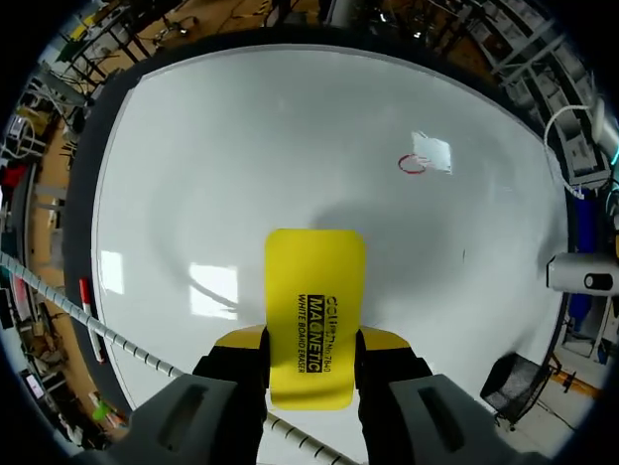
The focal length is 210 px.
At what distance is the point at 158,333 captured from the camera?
6.41 inches

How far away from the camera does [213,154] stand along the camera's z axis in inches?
6.78

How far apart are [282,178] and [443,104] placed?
0.709 ft

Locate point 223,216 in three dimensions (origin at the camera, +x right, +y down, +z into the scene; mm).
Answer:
(-74, -14, 170)

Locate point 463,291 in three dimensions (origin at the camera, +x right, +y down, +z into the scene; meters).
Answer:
(0.164, 0.062, 0.172)

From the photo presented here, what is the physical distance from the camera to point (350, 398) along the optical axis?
0.086 meters

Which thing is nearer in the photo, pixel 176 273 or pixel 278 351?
pixel 278 351

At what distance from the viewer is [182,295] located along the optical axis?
166 millimetres

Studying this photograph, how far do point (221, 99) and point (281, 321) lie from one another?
0.216 meters

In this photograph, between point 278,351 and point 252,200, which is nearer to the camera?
point 278,351

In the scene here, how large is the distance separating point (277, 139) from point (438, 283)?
0.670 feet

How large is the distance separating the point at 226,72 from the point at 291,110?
0.351ft

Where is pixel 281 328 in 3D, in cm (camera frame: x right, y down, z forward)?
(-1.3, 4.4, 8.9)

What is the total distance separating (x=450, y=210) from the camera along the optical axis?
175 millimetres

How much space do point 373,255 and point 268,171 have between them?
0.378 ft

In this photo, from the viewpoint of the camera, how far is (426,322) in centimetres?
17.0

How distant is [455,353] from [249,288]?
0.240 metres

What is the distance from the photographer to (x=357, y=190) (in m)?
0.173

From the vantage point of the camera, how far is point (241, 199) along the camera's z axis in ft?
0.561

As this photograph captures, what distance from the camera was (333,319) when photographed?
9.0 centimetres

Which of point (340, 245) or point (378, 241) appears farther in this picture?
point (378, 241)
